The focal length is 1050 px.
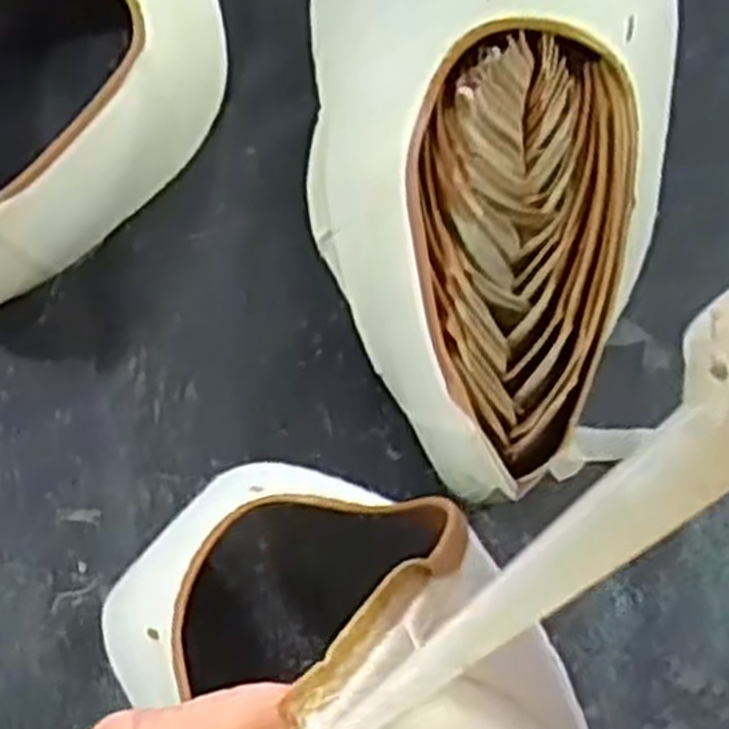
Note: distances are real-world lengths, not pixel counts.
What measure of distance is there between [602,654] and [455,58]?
0.743ft

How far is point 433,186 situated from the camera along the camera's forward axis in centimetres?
40.3

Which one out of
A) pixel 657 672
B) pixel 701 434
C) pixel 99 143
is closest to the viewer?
pixel 701 434

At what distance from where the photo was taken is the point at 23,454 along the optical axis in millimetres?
397

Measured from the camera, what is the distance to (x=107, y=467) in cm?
39.6

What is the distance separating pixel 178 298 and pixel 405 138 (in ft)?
0.37

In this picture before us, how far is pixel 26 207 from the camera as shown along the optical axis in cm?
38.6

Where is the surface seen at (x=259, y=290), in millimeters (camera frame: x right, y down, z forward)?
(-45, -30, 446)

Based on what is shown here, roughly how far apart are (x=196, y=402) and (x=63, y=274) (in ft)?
0.27

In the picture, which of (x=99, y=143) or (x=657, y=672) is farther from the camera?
(x=99, y=143)

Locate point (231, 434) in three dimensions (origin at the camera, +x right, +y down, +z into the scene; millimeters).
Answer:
(-53, 28, 410)

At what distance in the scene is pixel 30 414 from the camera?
406mm

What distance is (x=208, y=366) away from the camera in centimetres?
42.3

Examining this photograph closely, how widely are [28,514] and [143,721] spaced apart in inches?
10.25

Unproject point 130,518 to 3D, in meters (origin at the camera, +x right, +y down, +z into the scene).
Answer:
(-0.089, 0.058, 0.386)

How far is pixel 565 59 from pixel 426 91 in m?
0.05

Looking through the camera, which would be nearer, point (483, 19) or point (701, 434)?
point (701, 434)

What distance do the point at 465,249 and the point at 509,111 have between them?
0.166 feet

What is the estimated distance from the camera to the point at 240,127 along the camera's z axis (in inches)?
19.26

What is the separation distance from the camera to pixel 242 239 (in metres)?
0.46

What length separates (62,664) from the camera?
1.171 feet

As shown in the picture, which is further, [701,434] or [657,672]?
[657,672]

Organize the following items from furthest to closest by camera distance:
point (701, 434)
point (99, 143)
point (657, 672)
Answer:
point (99, 143), point (657, 672), point (701, 434)
